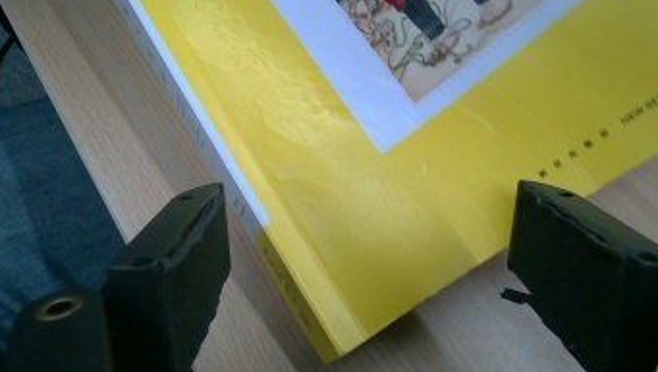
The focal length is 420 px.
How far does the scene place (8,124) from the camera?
244 millimetres

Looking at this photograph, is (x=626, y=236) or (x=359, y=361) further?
(x=359, y=361)

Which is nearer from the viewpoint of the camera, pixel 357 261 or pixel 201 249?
pixel 201 249

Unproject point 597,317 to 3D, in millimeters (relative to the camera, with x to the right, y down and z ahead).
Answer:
(44, 22, 69)

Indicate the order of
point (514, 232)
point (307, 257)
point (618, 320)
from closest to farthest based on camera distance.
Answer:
1. point (618, 320)
2. point (514, 232)
3. point (307, 257)

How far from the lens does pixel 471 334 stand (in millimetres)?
125

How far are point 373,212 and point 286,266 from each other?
2.8 cm

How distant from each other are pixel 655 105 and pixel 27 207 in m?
0.272

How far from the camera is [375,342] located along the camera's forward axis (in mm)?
122

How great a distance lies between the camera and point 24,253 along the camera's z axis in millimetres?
215

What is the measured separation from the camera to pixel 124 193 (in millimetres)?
140

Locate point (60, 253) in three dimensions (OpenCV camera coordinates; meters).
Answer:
(-0.141, 0.035, 0.220)

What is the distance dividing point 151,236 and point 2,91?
3.469ft

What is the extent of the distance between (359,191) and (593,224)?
0.061 m

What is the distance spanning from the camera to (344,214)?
0.388ft

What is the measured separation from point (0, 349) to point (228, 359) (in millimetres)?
154

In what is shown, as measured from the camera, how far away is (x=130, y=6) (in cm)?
14.0

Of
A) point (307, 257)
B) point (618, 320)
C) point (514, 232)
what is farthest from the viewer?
point (307, 257)

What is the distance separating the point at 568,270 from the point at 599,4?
77 mm

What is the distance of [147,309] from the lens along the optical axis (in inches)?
2.50

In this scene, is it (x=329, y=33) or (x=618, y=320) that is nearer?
(x=618, y=320)

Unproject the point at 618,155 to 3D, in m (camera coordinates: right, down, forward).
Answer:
(0.075, -0.008, 0.108)

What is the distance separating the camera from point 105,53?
6.72 inches
